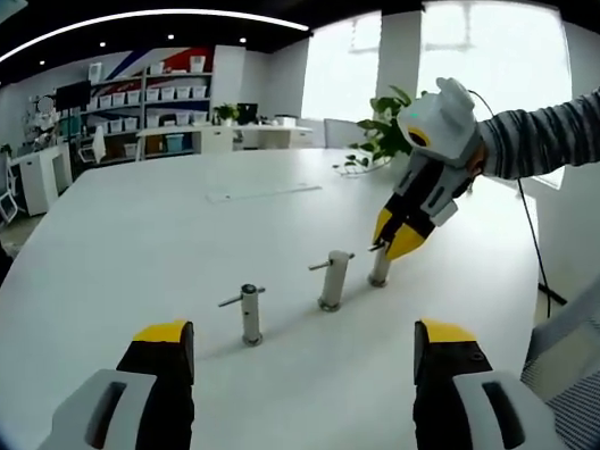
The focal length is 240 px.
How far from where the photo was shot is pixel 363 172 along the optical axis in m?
0.884

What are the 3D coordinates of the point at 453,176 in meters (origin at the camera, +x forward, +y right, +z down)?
(0.206, 0.157, -0.048)

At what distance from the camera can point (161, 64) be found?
336.4 cm

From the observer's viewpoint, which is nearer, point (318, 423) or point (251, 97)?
point (318, 423)

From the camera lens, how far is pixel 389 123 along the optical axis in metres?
0.809

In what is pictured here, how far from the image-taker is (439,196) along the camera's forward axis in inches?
8.78

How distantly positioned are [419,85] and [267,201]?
262.0cm

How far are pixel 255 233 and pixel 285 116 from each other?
3655 mm

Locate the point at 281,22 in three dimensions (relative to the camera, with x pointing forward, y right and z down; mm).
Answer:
(2963, -307, -3393)

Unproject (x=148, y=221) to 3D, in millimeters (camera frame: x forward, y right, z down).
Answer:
(378, -278, -6)

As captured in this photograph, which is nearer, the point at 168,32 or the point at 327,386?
the point at 327,386

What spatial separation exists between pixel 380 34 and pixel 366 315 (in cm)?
340.2

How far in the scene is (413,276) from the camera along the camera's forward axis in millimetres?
306

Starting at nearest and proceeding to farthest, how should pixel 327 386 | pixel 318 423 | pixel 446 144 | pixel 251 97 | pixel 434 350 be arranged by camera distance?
pixel 434 350 < pixel 318 423 < pixel 327 386 < pixel 446 144 < pixel 251 97

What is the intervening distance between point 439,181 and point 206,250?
307 millimetres

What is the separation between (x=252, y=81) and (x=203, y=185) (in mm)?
5208

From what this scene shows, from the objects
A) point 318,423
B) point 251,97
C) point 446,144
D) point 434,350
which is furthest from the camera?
point 251,97

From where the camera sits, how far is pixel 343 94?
3.213 metres

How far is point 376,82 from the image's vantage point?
100.21 inches

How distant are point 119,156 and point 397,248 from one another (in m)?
5.234

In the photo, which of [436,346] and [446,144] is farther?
[446,144]

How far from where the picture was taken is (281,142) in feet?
10.550

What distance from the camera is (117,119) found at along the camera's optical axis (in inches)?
132.64
